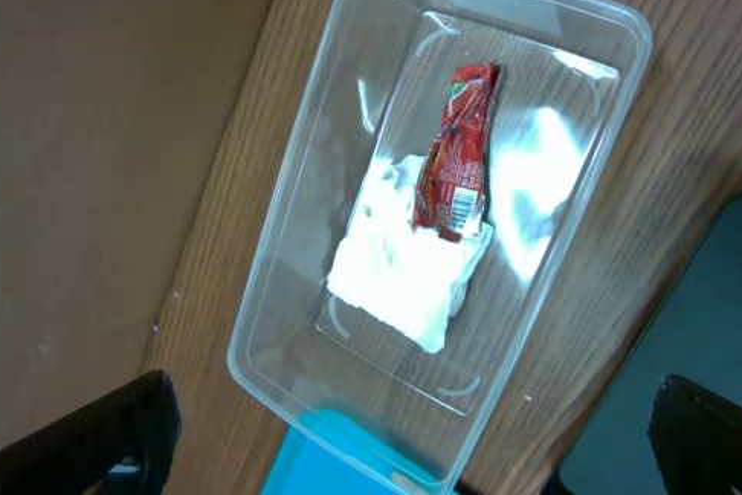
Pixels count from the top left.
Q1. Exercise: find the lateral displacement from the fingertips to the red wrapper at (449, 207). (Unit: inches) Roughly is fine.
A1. Right: 1 inch

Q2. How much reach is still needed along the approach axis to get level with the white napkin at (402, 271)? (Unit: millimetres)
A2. Around 265 millimetres

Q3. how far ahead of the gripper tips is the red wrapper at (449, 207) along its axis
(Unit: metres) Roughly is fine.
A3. Around 0.26 metres

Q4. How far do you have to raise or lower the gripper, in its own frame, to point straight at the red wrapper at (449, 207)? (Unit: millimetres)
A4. Down: 69 millimetres

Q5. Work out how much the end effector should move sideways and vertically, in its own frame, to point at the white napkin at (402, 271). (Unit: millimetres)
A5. Left: 10 millimetres and down: 128 millimetres

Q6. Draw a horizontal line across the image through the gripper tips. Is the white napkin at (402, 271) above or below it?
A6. Above

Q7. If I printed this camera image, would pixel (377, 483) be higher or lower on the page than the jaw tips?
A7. Lower

